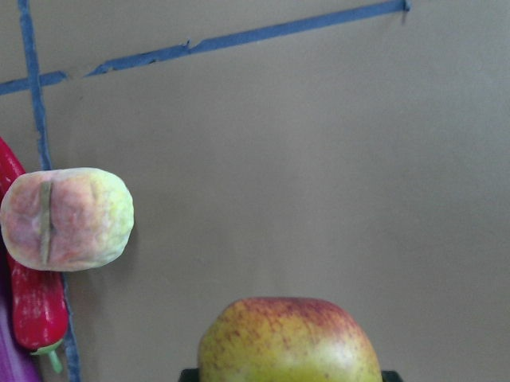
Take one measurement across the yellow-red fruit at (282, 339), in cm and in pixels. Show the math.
Real size ≈ 6.5 cm
Edges: (202, 339), (367, 339)
Apparent size = 367 − 202 = 165 px
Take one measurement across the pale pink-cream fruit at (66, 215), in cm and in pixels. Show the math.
Real size ≈ 6.5 cm
Edges: (66, 169), (66, 270)
Apparent size = 270 − 169 = 101 px
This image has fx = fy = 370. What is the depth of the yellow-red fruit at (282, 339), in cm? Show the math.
Depth = focal length × real size ÷ apparent size = 370 × 6.5 ÷ 165 = 14.6 cm
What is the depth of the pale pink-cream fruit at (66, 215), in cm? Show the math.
Depth = focal length × real size ÷ apparent size = 370 × 6.5 ÷ 101 = 23.8 cm
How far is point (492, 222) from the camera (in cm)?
28.1
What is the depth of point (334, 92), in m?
0.29
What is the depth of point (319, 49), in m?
0.30
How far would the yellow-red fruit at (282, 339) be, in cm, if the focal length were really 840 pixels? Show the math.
Depth = focal length × real size ÷ apparent size = 840 × 6.5 ÷ 165 = 33.1 cm
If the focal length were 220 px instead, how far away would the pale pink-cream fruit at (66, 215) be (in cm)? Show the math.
Depth = focal length × real size ÷ apparent size = 220 × 6.5 ÷ 101 = 14.2 cm
